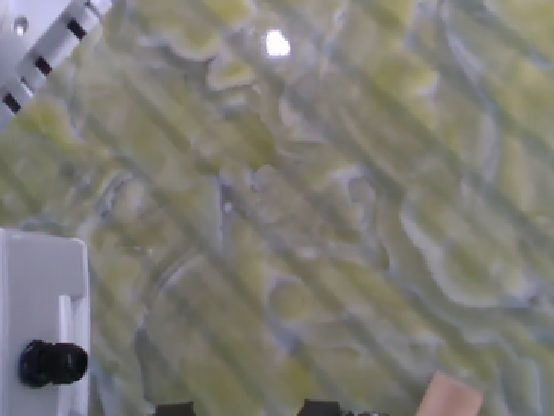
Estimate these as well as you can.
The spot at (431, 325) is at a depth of 0.43 m.
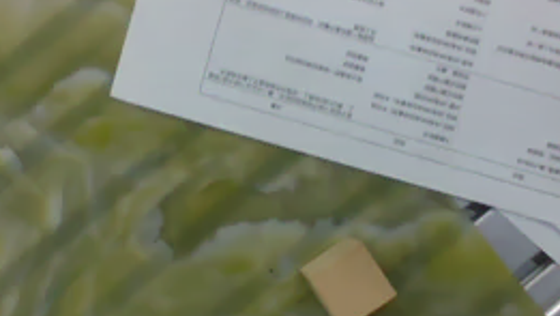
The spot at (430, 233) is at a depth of 0.48 m.
